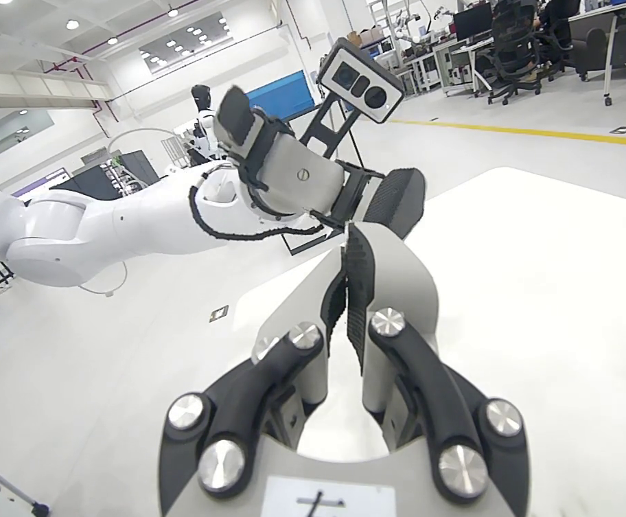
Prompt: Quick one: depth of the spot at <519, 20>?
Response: 285.8 cm.

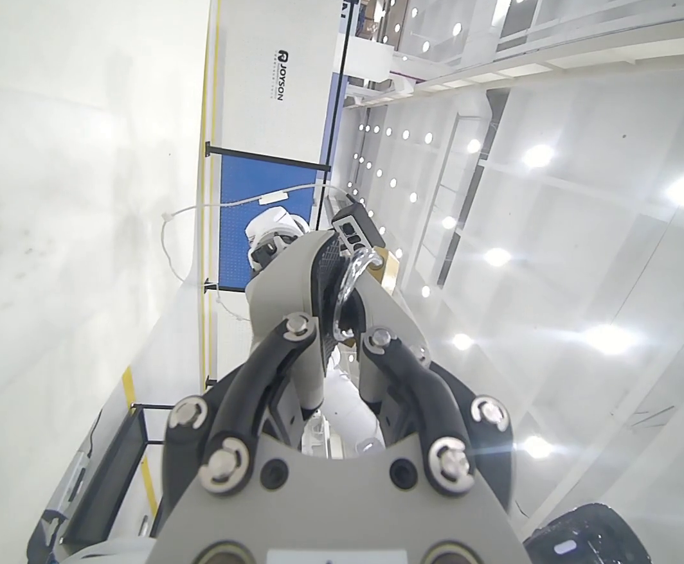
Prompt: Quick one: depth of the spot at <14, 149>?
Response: 18.1 cm.

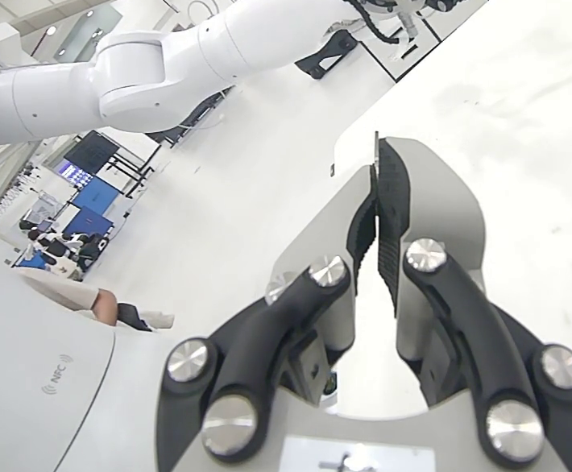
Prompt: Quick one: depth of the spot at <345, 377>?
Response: 38.9 cm.

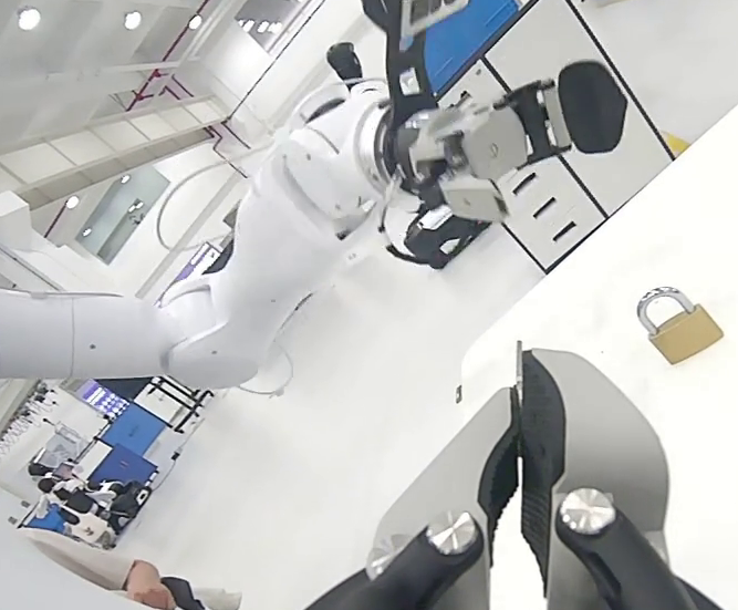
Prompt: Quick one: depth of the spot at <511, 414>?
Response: 11.0 cm.

